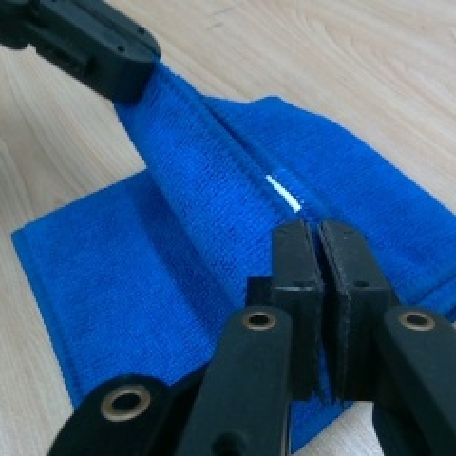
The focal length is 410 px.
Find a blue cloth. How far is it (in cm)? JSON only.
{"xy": [141, 259], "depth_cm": 17.6}
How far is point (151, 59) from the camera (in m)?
0.152
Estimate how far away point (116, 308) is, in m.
0.163
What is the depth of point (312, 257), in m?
0.086
